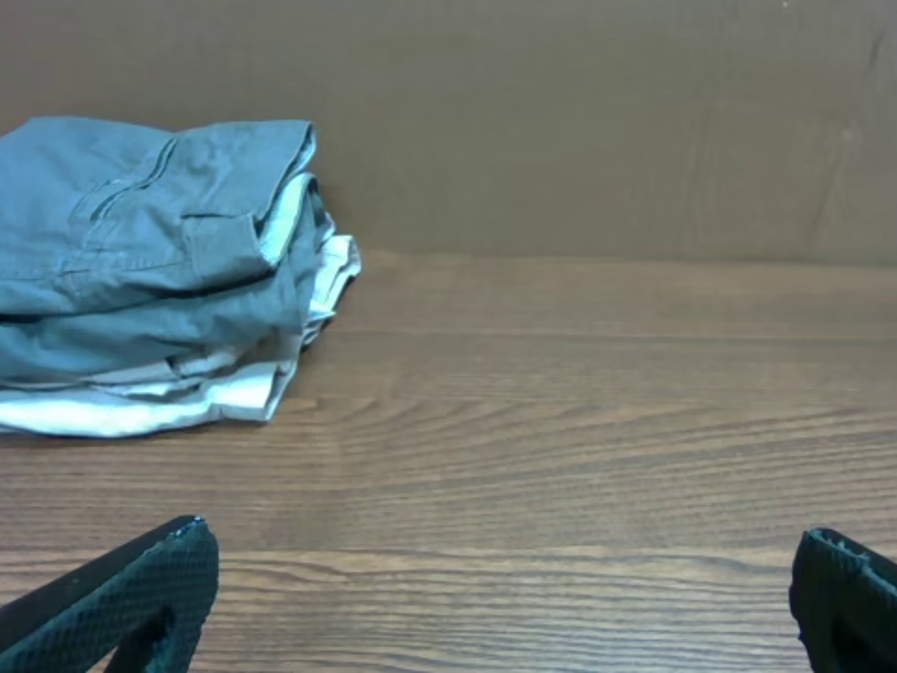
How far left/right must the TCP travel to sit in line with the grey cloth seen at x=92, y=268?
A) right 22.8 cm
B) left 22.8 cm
B)

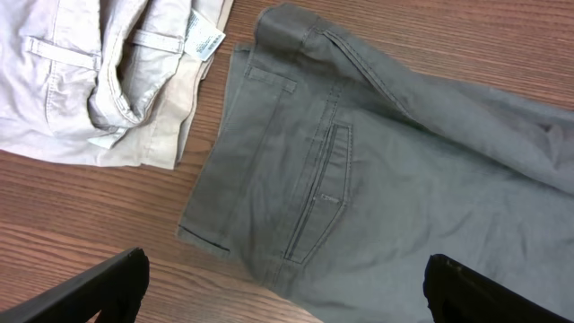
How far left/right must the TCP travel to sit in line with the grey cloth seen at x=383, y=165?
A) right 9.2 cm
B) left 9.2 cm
A)

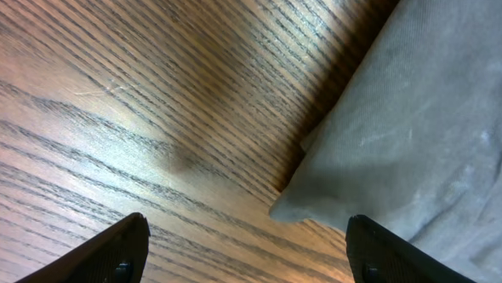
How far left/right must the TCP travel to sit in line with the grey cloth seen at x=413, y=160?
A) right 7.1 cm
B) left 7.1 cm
A)

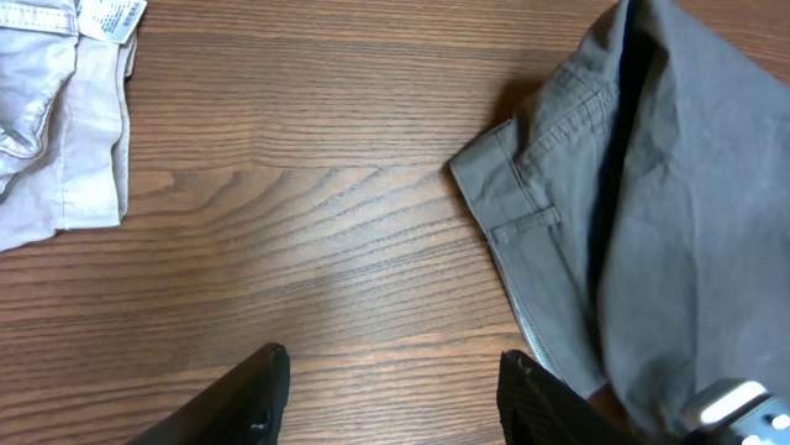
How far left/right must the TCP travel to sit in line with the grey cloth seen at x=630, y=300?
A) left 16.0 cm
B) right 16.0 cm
B)

